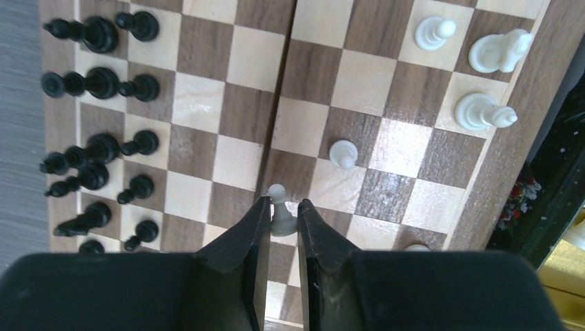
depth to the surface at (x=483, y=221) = 17.9cm
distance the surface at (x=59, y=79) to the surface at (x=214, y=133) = 7.8cm
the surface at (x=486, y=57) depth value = 14.5cm
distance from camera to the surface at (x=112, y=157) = 18.5cm
